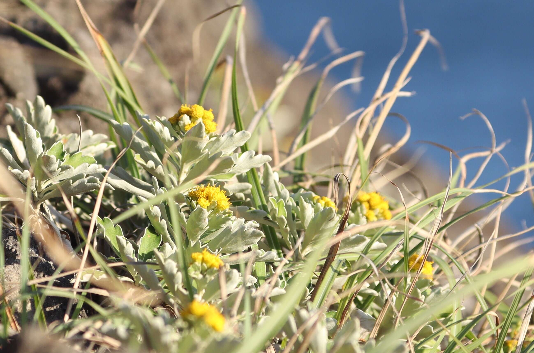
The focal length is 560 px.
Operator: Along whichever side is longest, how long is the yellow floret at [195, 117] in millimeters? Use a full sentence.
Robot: A ruler laid along the yellow floret at [195, 117] would read about 27 millimeters.
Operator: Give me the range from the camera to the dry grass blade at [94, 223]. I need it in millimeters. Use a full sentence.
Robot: The camera is separated from the dry grass blade at [94, 223] by 308 millimeters.
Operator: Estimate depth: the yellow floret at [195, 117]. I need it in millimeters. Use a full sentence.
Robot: The range from the camera to the yellow floret at [195, 117] is 351 millimeters.
